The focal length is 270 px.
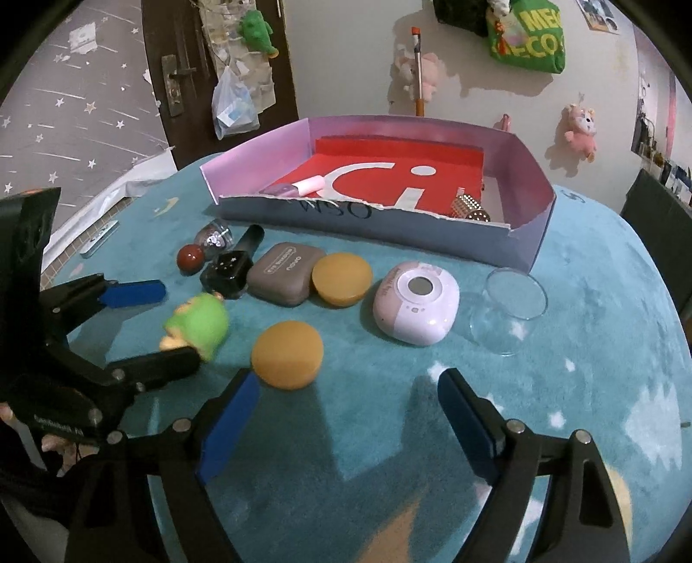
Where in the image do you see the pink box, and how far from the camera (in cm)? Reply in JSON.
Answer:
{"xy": [536, 173], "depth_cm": 15.9}

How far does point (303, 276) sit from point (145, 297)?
0.141 m

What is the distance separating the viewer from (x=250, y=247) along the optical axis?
0.676ft

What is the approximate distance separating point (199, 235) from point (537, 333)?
275mm

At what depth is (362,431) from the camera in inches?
4.46

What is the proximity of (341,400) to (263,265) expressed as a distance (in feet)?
0.342

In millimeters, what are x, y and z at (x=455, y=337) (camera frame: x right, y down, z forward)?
(62, 21, 142)

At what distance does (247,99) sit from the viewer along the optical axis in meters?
0.740

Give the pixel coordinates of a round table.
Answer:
(584, 390)

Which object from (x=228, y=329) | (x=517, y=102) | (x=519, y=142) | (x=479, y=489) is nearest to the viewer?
(x=479, y=489)

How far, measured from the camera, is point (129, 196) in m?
0.537

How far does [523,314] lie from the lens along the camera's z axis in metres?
0.110

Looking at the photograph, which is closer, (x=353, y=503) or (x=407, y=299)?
(x=353, y=503)

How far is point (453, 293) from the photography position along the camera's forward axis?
0.138m

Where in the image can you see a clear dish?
[510,310]

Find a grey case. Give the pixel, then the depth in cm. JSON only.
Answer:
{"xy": [286, 271], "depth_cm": 16.8}

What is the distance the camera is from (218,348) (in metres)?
0.153

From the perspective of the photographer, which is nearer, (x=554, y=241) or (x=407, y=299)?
(x=407, y=299)

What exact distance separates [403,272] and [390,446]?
0.303 feet

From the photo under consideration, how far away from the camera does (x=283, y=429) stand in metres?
0.116

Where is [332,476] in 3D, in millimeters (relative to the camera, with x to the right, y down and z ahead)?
(-6, 78, 99)
